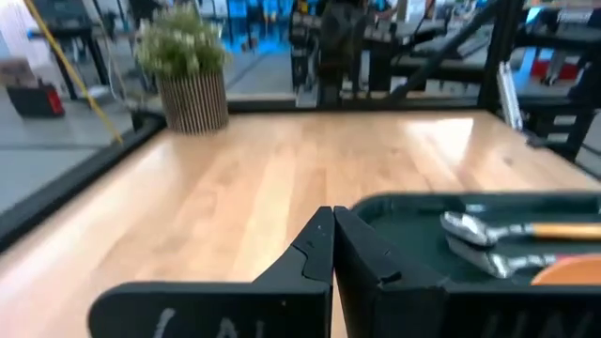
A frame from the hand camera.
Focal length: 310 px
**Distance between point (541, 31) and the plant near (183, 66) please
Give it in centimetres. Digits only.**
92.5

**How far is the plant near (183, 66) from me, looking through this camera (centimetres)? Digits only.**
55.3

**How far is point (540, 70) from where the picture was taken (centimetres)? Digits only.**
396.7

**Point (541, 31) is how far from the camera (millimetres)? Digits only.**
817

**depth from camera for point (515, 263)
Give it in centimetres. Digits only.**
28.2

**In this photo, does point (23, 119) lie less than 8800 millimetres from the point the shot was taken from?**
Yes.

